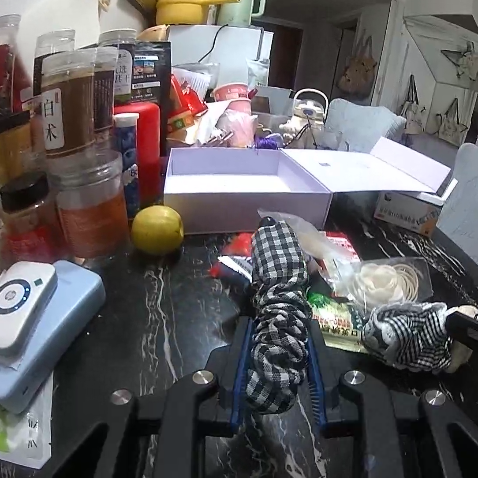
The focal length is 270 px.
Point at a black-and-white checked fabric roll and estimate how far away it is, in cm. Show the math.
Pixel: (280, 276)
Edge pixels: (256, 316), (308, 318)
Size in pixels = √((308 - 256)² + (318 - 316)²) = 52 px
Physical size ≈ 2.1 cm
Distance from the camera = focal length × physical size / size in pixels = 270 × 2.1 / 52 = 10.9 cm
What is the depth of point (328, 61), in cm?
277.9
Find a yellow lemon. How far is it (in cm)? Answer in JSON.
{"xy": [157, 226], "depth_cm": 26.0}
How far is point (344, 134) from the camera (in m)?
0.920
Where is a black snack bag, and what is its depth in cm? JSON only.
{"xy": [152, 57], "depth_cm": 35.3}
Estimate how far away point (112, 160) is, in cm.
22.7
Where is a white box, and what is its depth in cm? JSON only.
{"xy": [211, 203], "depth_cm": 31.7}
